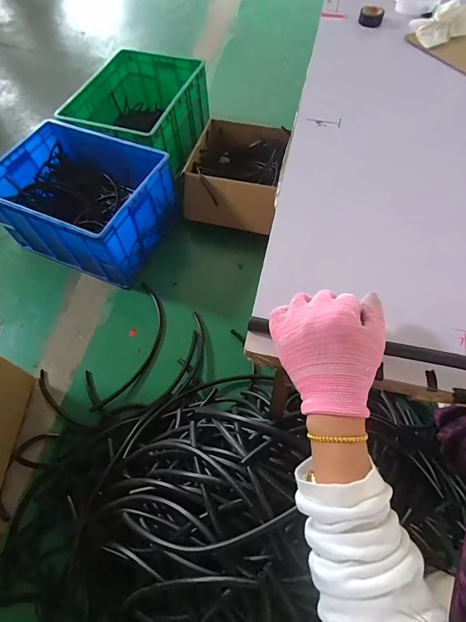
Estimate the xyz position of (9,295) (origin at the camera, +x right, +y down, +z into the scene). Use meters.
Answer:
(-0.779, -0.053, 1.227)

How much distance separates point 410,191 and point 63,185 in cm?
117.0

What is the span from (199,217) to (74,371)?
65.8cm

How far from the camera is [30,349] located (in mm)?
1127

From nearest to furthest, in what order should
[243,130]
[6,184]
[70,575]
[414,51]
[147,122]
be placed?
[414,51] < [70,575] < [6,184] < [243,130] < [147,122]

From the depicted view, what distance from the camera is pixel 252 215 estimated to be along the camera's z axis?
47.72 inches

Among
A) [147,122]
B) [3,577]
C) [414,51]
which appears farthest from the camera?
[147,122]

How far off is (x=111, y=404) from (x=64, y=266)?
0.58 meters

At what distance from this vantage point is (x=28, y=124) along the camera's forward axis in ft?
5.70

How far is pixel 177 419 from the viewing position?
0.85m

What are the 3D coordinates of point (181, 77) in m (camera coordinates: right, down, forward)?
(-0.221, -1.004, 1.533)

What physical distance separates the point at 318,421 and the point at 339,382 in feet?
0.13

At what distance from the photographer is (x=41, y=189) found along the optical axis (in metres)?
1.29

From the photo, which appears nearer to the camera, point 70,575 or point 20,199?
point 70,575

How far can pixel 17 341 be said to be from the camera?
1142mm

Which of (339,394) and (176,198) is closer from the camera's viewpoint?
(339,394)

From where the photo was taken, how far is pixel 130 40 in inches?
91.03

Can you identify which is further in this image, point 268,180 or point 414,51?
point 268,180

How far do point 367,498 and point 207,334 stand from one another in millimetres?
862

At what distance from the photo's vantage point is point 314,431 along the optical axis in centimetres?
29.9

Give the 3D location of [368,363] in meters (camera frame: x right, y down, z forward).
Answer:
(0.117, 0.046, 0.294)

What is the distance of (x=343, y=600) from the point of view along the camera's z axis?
24.7 centimetres

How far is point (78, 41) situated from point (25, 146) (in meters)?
1.38
